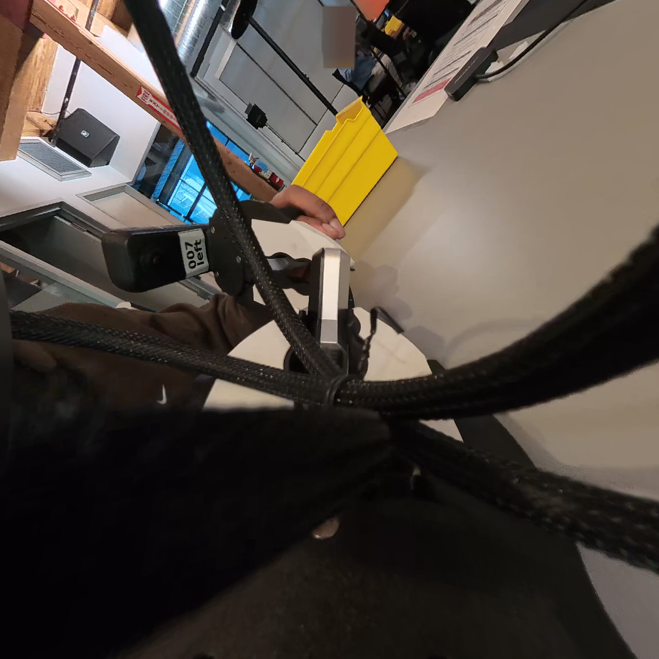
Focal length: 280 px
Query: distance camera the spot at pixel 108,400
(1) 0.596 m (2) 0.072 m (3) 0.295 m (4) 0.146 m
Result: (3) 0.295 m
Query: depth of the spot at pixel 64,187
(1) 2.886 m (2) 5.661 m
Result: (1) 2.886 m
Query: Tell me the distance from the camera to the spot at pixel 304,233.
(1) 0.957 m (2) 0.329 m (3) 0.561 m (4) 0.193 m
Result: (4) 0.193 m
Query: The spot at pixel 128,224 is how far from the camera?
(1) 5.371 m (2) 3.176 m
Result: (2) 3.176 m
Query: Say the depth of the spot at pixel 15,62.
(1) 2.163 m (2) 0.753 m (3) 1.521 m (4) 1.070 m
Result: (1) 2.163 m
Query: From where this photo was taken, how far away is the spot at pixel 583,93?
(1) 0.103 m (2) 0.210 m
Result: (2) 0.210 m
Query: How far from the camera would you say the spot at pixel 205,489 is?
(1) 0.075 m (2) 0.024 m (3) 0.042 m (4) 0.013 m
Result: (3) 0.042 m
